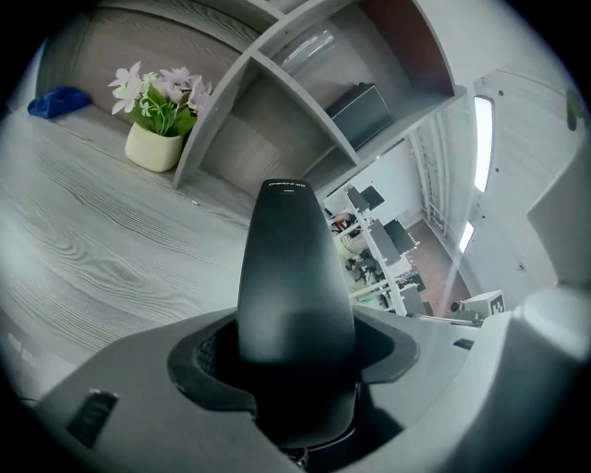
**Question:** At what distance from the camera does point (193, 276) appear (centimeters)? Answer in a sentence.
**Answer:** Relative to the camera, point (193, 276) sits at a depth of 18.6 cm.

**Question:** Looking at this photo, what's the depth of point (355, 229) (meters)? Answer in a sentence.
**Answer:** Measured from the camera, point (355, 229) is 2.609 m away.

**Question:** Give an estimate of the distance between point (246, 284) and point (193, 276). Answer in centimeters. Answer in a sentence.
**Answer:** The 3D distance between point (246, 284) and point (193, 276) comes to 16.6 cm.

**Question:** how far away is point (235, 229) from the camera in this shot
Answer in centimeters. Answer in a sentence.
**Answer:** Looking through the camera, point (235, 229) is about 30.1 cm away.

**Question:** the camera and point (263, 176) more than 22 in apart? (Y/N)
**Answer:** N.

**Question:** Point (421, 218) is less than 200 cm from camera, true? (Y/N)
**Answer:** N.

